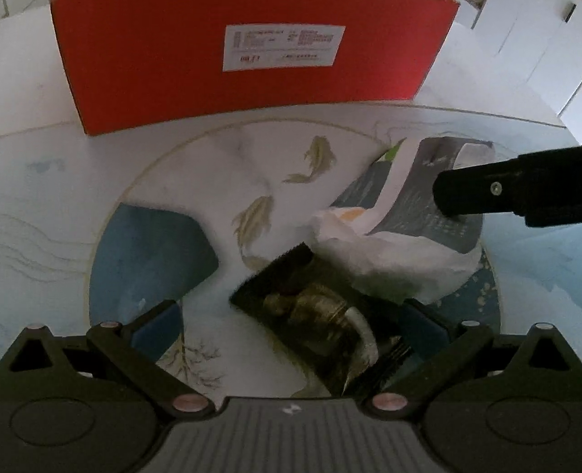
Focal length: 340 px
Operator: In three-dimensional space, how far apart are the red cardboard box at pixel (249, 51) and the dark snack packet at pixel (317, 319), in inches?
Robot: roughly 6.5 inches
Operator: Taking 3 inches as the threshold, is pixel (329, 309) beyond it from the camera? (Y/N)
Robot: Y
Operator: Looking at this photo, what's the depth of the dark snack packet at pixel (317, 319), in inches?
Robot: roughly 5.6 inches
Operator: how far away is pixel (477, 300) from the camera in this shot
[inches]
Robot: roughly 7.5 inches
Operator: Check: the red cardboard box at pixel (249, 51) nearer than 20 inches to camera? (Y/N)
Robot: Y
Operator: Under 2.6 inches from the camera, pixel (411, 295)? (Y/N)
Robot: N
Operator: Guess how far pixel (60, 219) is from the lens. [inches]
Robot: roughly 6.8 inches
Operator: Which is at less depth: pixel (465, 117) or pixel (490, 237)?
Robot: pixel (490, 237)
